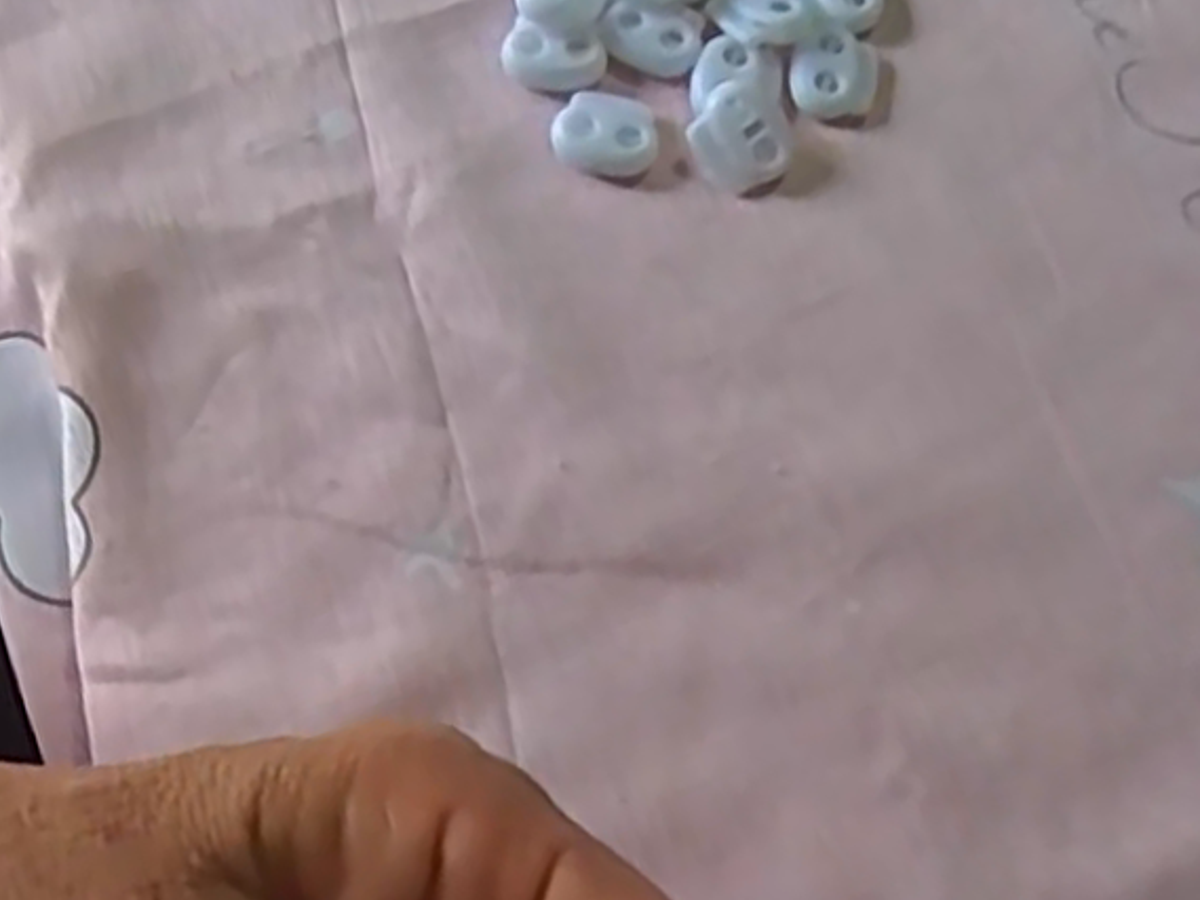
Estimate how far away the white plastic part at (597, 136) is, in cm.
29.5
